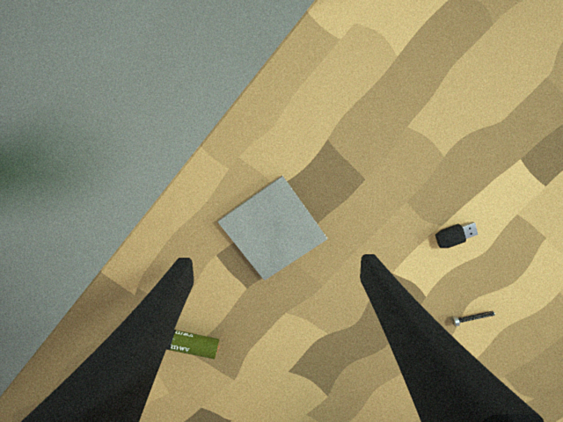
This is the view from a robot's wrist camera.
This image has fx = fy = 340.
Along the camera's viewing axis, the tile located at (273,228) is 29 centimeters out.
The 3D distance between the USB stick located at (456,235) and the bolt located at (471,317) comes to 9 centimeters.
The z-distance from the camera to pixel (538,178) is 29 centimeters.
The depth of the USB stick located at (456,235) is 30 centimeters.
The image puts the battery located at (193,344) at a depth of 31 centimeters.
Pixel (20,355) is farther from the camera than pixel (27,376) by 95 centimeters.
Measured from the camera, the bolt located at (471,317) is 32 centimeters away.
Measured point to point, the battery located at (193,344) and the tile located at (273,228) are 13 centimeters apart.
